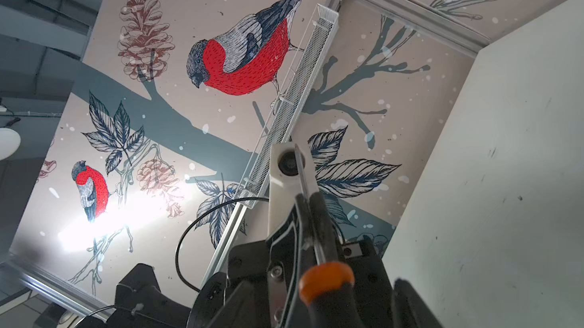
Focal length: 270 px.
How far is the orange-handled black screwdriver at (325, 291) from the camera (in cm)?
9.8
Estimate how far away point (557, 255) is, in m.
0.225
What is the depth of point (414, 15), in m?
0.639
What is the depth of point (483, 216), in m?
0.338
